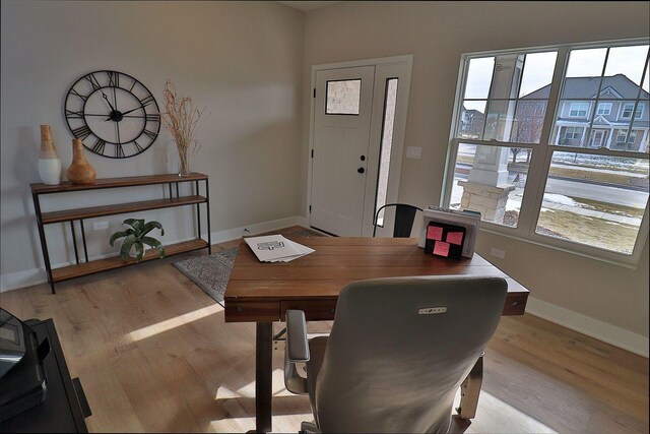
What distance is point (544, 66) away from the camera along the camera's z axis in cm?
221

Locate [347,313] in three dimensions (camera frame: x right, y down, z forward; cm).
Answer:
(5, 20, 70)

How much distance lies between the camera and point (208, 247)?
315 cm

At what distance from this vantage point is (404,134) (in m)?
3.03

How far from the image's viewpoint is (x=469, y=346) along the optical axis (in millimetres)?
754

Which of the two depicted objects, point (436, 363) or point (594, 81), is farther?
point (594, 81)

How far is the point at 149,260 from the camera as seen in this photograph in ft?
9.23

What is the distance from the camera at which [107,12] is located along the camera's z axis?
2451mm

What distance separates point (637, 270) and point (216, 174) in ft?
11.1

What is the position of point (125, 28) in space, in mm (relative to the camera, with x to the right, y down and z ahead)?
(-1557, -1466, 2557)

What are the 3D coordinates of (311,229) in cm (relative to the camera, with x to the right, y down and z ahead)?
(-17, 15, 412)

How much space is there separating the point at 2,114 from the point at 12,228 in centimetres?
79

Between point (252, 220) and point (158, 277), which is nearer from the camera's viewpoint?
point (158, 277)

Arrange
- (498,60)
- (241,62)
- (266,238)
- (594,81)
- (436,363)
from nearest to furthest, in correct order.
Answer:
(436,363), (266,238), (594,81), (498,60), (241,62)

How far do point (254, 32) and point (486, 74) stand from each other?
226 centimetres

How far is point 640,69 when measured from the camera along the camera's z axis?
6.15ft

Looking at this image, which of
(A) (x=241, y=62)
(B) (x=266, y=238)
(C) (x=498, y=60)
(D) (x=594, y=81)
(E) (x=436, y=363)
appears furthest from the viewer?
(A) (x=241, y=62)

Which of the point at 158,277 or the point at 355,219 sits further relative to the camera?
the point at 355,219

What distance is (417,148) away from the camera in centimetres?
296

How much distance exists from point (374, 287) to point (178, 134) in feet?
9.01

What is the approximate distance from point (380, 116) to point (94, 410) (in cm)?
310

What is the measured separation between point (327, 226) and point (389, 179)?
1.07m

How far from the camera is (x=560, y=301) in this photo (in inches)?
90.7
